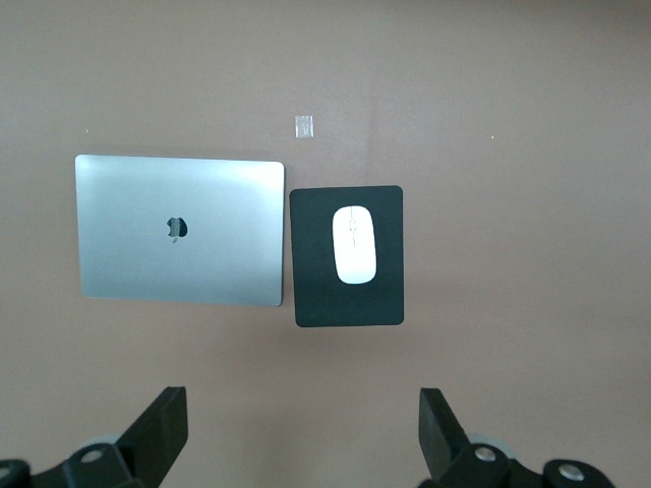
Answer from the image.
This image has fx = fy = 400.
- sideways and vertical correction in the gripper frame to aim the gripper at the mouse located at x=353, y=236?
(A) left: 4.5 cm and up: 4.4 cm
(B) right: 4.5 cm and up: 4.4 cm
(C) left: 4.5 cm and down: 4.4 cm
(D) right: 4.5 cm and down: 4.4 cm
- (B)
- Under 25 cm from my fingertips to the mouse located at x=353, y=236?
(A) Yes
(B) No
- (B)
